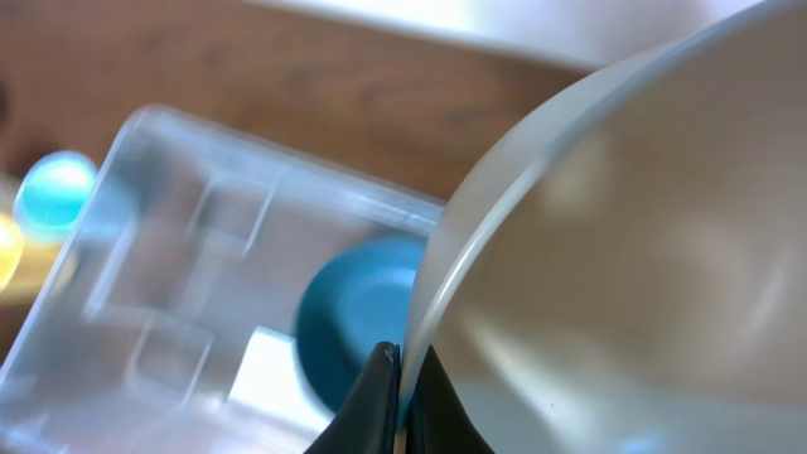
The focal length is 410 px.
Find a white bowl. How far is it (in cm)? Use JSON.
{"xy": [631, 254], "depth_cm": 14.2}
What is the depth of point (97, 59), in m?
0.511
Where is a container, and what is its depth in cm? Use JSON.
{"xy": [165, 254], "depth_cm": 46.1}
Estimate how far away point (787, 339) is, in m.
0.141
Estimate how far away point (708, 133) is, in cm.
12.2
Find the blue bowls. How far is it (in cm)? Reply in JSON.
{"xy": [354, 309], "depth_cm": 41.0}
